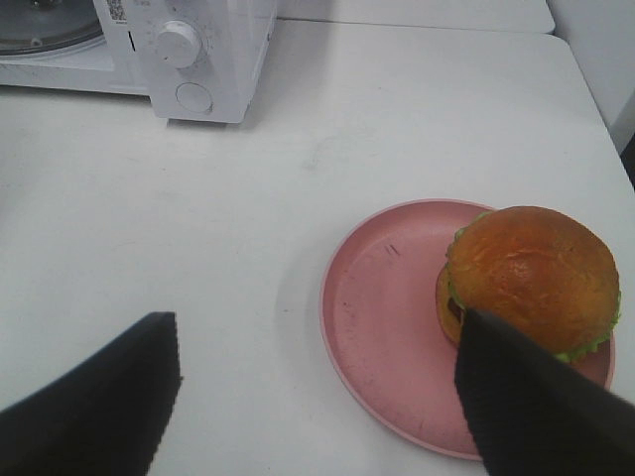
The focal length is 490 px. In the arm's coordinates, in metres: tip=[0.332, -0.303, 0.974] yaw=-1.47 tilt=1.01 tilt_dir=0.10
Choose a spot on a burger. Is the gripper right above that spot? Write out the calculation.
Burger: at (531, 273)
Spot straight below the gripper: below the image
Offset right in the image ≈ 0.120 m
Offset up in the image ≈ 0.089 m
Image right, in the arm's axes = (cos(yaw), sin(yaw)) = (cos(-1.47), sin(-1.47)) = (0.101, -0.995)
Image up, in the arm's axes = (-sin(yaw), cos(yaw)) = (0.995, 0.101)
Move = offset right × image right + offset up × image up = 0.120 × (0.101, -0.995) + 0.089 × (0.995, 0.101) = (0.101, -0.110) m
New position = tip + move = (0.332, -0.303) + (0.101, -0.110) = (0.433, -0.413) m
Distance to move = √(0.101² + (-0.110)²) = 0.149 m
Lined up (within 0.02 m)? 0.149 ≥ 0.02, so no
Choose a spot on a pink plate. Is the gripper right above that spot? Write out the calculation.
Pink plate: at (382, 317)
Spot straight below the gripper: below the image
Offset right in the image ≈ 0.059 m
Offset up in the image ≈ 0.123 m
Image right, in the arm's axes = (cos(yaw), sin(yaw)) = (cos(-1.47), sin(-1.47)) = (0.101, -0.995)
Image up, in the arm's axes = (-sin(yaw), cos(yaw)) = (0.995, 0.101)
Move = offset right × image right + offset up × image up = 0.059 × (0.101, -0.995) + 0.123 × (0.995, 0.101) = (0.128, -0.046) m
New position = tip + move = (0.332, -0.303) + (0.128, -0.046) = (0.460, -0.349) m
Distance to move = √(0.128² + (-0.046)²) = 0.136 m
Lined up (within 0.02 m)? 0.136 ≥ 0.02, so no
